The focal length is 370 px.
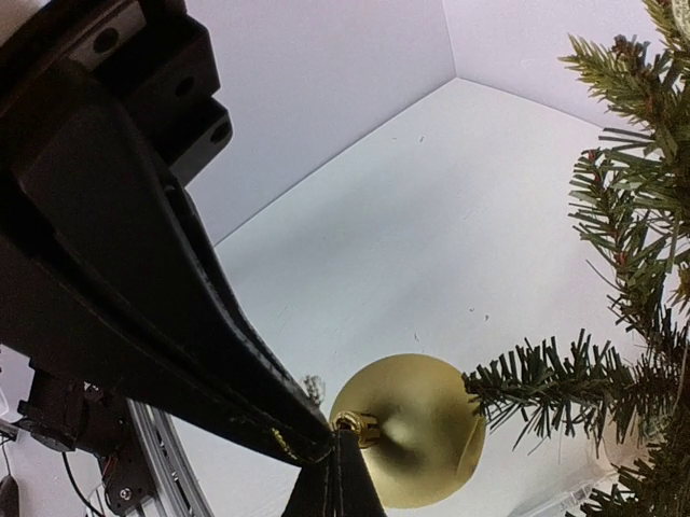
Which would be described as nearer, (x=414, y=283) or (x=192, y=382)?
(x=192, y=382)

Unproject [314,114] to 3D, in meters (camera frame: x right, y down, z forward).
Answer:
(-0.034, -0.213, 0.519)

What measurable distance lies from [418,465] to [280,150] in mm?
483

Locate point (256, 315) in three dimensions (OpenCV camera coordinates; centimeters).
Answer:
(-9.7, 6.7, 43.2)

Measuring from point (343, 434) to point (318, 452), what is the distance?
17mm

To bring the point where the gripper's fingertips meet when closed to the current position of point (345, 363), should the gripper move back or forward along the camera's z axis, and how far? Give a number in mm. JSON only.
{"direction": "forward", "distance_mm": 264}

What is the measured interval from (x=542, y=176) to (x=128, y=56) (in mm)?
474

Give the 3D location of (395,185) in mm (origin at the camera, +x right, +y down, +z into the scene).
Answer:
(78, -99, 492)

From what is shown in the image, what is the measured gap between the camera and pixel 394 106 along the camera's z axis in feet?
1.956

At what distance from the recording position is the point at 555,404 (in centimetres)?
9.2

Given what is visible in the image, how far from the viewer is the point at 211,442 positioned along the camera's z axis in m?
0.345

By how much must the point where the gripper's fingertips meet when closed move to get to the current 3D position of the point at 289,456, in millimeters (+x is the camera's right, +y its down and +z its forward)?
(-9, -12, -26)

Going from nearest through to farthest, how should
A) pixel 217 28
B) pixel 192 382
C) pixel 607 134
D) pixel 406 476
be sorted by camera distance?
1. pixel 192 382
2. pixel 406 476
3. pixel 217 28
4. pixel 607 134

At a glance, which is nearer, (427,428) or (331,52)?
(427,428)

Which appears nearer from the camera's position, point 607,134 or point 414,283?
point 414,283

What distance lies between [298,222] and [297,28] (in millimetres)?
271

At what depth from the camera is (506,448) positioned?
0.846ft

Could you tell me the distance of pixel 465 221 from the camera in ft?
1.365

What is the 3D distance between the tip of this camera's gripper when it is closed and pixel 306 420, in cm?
3.3

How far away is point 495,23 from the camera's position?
1.590 ft

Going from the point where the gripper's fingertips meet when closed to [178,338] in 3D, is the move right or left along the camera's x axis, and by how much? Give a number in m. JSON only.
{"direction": "left", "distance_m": 0.025}

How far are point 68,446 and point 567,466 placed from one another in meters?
0.468

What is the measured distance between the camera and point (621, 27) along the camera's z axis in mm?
317

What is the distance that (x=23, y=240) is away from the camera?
0.044m

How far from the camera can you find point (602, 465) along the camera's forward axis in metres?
0.192

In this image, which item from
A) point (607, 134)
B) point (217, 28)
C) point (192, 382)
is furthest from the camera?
point (607, 134)

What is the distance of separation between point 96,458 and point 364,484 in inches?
18.35
